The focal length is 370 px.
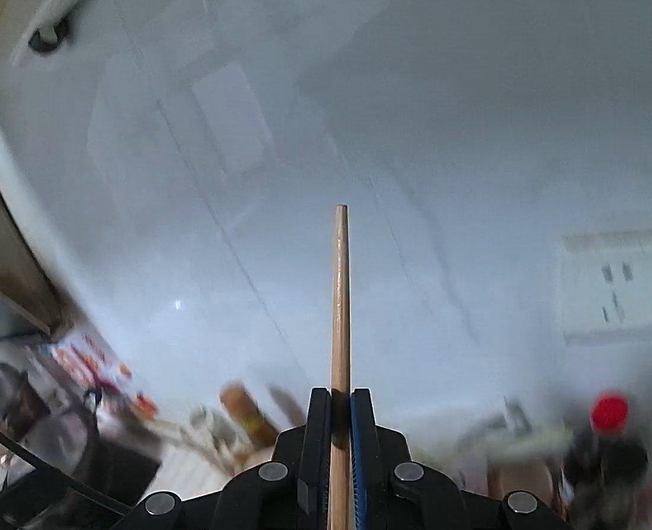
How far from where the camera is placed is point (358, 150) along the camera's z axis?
22.9 cm

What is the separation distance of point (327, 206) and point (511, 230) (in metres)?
0.13

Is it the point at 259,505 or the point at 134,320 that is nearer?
the point at 259,505

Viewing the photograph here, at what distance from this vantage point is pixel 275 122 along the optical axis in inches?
9.34

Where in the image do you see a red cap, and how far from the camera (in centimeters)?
(610, 412), 20.0 centimeters

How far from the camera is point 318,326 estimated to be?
33.0 cm

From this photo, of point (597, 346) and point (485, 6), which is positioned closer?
point (485, 6)

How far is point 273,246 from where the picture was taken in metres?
0.30

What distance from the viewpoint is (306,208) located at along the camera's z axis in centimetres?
26.7

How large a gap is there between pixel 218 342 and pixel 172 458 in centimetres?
40.6

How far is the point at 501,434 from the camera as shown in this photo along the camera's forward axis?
300 mm

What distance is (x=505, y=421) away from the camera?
29.4 cm

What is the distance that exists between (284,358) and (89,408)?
564mm

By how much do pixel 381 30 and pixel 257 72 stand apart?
0.09 meters

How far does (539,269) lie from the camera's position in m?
0.23

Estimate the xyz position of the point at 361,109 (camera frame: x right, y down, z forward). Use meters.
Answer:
(0.021, -0.096, 0.214)

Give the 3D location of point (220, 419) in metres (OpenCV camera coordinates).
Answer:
(-0.145, 0.204, 0.451)

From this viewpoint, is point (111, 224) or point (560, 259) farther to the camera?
point (111, 224)
